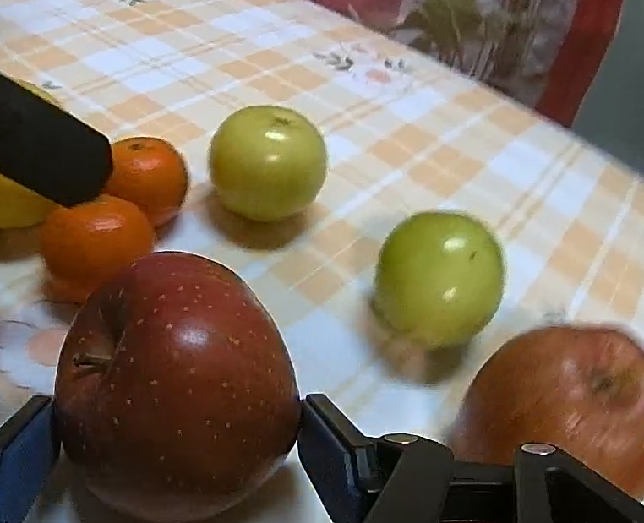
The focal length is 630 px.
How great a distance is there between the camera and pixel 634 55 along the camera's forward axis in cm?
126.7

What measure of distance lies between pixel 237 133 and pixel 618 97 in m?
1.36

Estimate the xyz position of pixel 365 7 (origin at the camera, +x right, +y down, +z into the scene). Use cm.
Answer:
(6.7, -32.3, 76.6)

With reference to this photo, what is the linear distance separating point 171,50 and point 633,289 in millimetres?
291

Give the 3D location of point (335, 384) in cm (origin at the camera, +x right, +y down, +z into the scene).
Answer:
(0.5, 4.0, 20.5)

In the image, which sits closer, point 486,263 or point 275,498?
point 275,498

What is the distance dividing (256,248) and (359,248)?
4.3cm

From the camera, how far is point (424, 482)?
89mm

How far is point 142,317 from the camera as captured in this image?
118 mm

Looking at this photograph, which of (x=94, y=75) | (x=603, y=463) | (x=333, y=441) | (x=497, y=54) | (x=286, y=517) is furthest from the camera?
(x=497, y=54)

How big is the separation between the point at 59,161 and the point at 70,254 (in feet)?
0.25

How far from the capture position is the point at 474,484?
0.10 metres

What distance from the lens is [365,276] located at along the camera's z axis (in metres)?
0.25

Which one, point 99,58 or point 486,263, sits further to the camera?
point 99,58

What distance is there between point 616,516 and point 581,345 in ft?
0.32

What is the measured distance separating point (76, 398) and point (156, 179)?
0.397 feet

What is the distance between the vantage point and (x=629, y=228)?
12.72 inches

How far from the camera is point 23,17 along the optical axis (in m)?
0.36

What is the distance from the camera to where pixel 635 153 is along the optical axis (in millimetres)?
1407

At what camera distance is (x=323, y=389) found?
20.3cm

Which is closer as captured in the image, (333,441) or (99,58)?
(333,441)

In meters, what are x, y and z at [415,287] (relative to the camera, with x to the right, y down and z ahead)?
(0.031, 0.008, 0.204)

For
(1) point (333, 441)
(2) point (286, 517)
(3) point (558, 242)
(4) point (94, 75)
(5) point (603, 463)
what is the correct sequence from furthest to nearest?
(4) point (94, 75)
(3) point (558, 242)
(2) point (286, 517)
(5) point (603, 463)
(1) point (333, 441)
